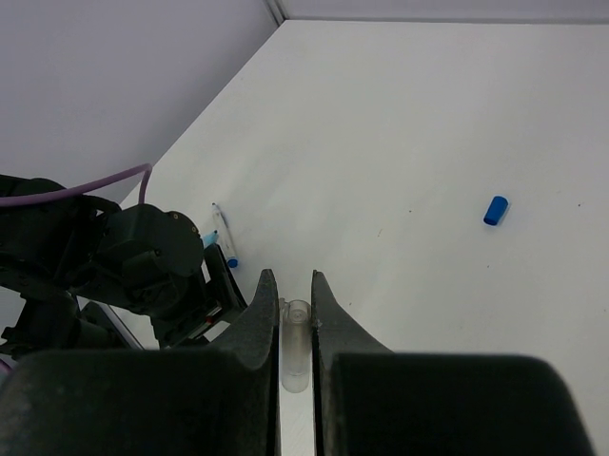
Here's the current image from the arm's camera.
So how far away from us is the spot at pixel (x=466, y=345) in this picture? I need it in cm. Roughly is fine. Reply in plain English.
Answer:
It's about 36 cm away.
Which is at a greater distance from the camera, the spot at pixel (x=284, y=194) or the spot at pixel (x=137, y=36)? Reply in plain English.
Answer:
Looks like the spot at pixel (x=137, y=36).
Judging by depth only, is the spot at pixel (x=401, y=170) nearer to the viewer than the spot at pixel (x=257, y=77)? (yes/no)
Answer:
yes
Measure how far the spot at pixel (x=284, y=194) and the spot at pixel (x=137, y=36) are from each other. I need it in cm. Roughly is fine. Reply in plain English.
Answer:
roughly 46 cm
Report the depth value at the spot at pixel (x=161, y=337). I need it in cm. Roughly is fine. Reply in plain English.
Answer:
That's 38 cm.
I'd like the distance from the camera to the spot at pixel (x=557, y=147). I need it in cm. Roughly is fine. Reply in plain English.
Answer:
It's 43 cm away.
